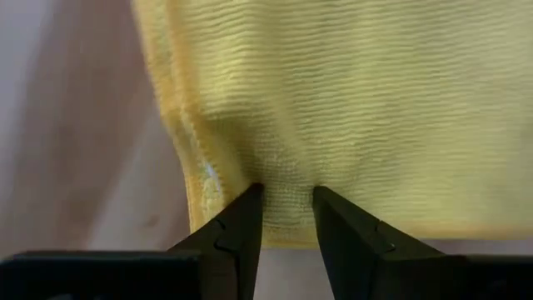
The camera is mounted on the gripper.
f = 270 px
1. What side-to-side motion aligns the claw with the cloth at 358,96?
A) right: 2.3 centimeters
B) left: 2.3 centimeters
A
